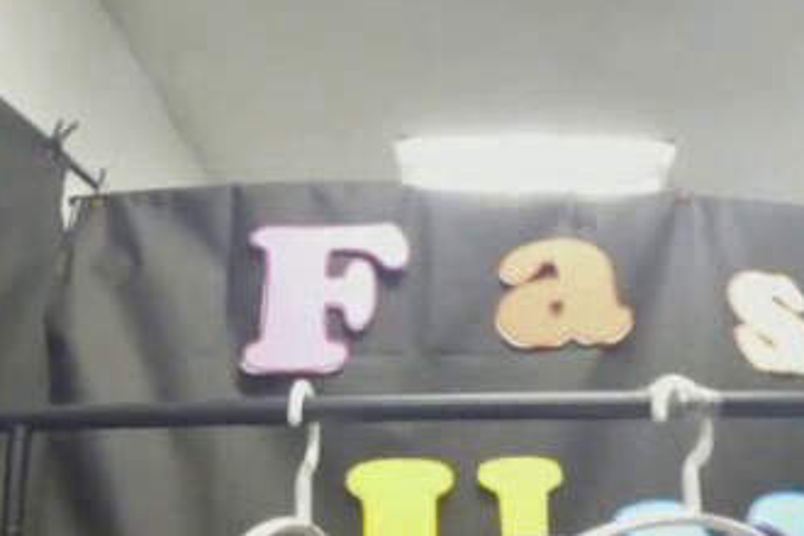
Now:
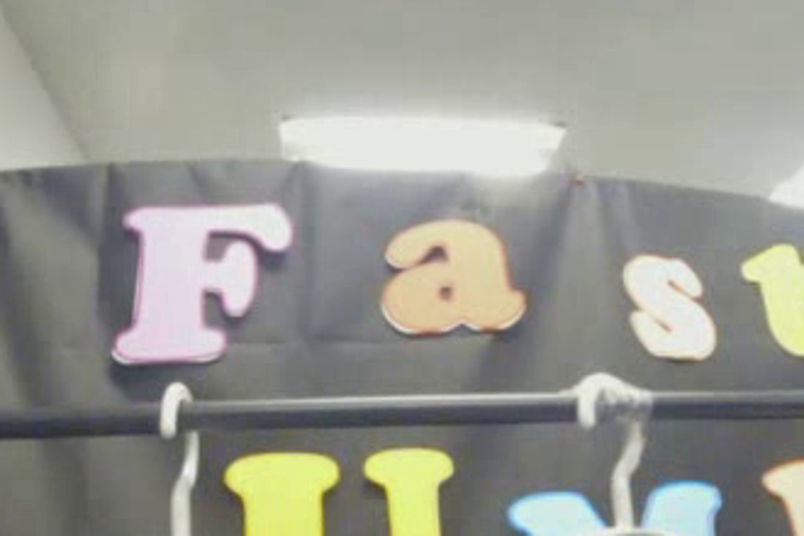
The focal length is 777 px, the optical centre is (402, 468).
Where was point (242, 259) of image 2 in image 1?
[362, 276]
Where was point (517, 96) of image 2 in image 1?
[622, 114]
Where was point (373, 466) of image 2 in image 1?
[487, 473]
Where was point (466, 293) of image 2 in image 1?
[576, 308]
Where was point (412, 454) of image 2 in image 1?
[524, 461]
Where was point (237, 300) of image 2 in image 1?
[358, 315]
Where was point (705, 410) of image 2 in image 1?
[774, 409]
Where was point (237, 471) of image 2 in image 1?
[357, 475]
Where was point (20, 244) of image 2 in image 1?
[152, 260]
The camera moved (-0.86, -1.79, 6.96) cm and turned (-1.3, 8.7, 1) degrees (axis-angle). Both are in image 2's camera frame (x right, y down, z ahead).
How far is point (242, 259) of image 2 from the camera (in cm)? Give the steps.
Same point in image 1: (362, 276)
Lens distortion: too large to triangulate
Depth by eye ≈ 120.5 cm
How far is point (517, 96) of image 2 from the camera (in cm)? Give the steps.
Same point in image 1: (622, 114)
Lens distortion: too large to triangulate
Depth by eye ≈ 281.4 cm
